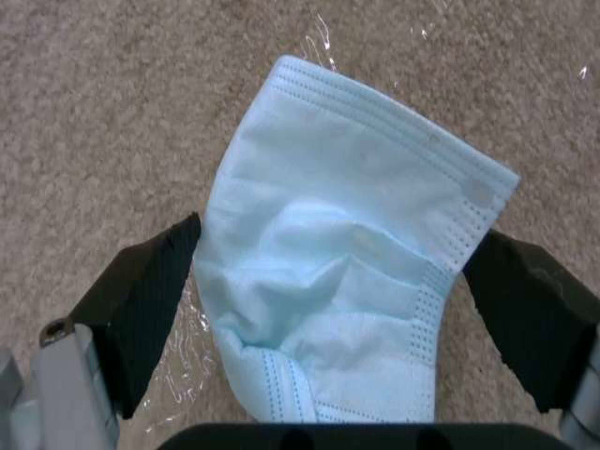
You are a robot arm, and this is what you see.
**What's the z-distance of the surface at (260, 385) from the camera (cm)? Round it. Use a full sentence.**
The photo places the surface at (260, 385) at a depth of 11 centimeters.

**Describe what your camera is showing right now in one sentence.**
A crumpled light blue disposable face mask lies between my black gripper fingers, above a brownish carpet with some shiny clear plastic on it.

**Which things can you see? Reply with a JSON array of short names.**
["face mask", "carpet", "clear plastic", "gripper fingers"]

**What distance separates the surface at (187, 168) from the camera (cm)? Round it. Use a full sentence.**
The depth of the surface at (187, 168) is 13 centimeters.

**Depth of the mask seen at (350, 250) from the viewer (cm)? Round it. Use a full sentence.**
Seen from the camera, the mask seen at (350, 250) lies at a depth of 12 centimeters.

**Which one is more distant from the lens: the surface at (557, 225) or the surface at (237, 184)? Use a full sentence.**
Looking at the surface at (557, 225) and the surface at (237, 184), the one further back is the surface at (557, 225).

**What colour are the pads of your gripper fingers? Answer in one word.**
Black

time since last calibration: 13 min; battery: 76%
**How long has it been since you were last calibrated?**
13 minutes

